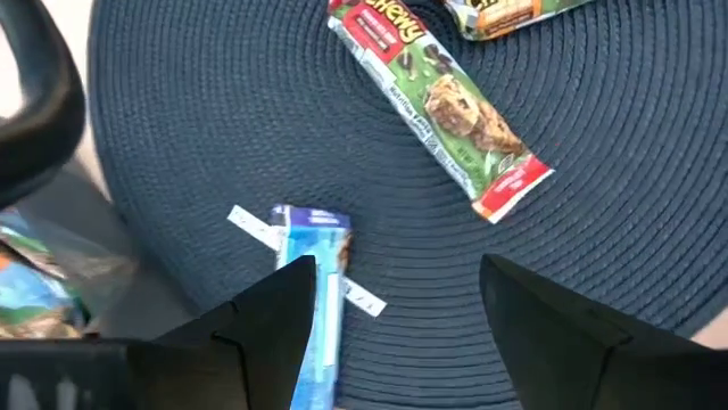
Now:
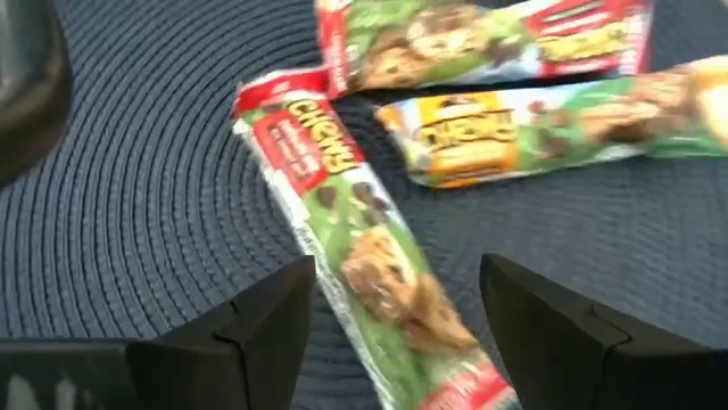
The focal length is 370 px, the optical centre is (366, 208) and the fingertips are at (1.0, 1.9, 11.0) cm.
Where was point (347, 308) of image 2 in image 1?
[432, 134]
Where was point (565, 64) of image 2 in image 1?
out of view
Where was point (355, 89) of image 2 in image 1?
out of view
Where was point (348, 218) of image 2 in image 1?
[424, 72]
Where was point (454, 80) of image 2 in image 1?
out of view
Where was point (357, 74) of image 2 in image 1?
out of view
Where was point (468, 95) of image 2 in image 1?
out of view
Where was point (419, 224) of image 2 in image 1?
[472, 72]
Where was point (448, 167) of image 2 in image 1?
[491, 21]
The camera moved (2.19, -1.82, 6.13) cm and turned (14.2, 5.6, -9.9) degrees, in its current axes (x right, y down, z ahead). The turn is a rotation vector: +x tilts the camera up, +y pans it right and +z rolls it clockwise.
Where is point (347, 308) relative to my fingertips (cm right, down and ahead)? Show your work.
Same point in image 1: (432, 134)
Lens distortion: small
With the camera's turn undone = (432, 134) rotated by (-14.2, -5.6, 9.9) degrees = (398, 236)
Shift in y = 236 - 308 = -72 px
Pixels from centre = 236 - 208 = 28 px
Depth = (focal length × move down - pixels from centre × move ahead) / shift = (370 × (-1.82) - 28 × 6.13) / (-72) = (-673.4 - 171.64) / (-72) = -845.04 / (-72) = 11.7 cm
Right of the camera = (x - centre x) × depth / focal length = (347 - 366) × 11.7 / 370 = -0.6 cm
Down from the camera = (y - centre y) × depth / focal length = (308 - 208) × 11.7 / 370 = 3.2 cm
From the fingertips = (right, down, depth) - fingertips = (-0.6, 3.2, 11.7) - (1.0, 1.9, 11.0) = (-1.6, 1.3, 0.7) cm
Is that point where the fingertips would close? maybe
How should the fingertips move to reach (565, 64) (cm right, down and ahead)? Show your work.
Same point in image 1: out of view, so can't triangulate
Estimated depth ≈ 13.9 cm
Right of the camera ≈ 7.6 cm
Down from the camera ≈ -5.5 cm
From the fingertips = (right, down, depth) - fingertips = (7.6, -5.5, 13.9) - (1.0, 1.9, 11.0) = (6.6, -7.4, 2.9) cm
Is that point where the fingertips would close? no
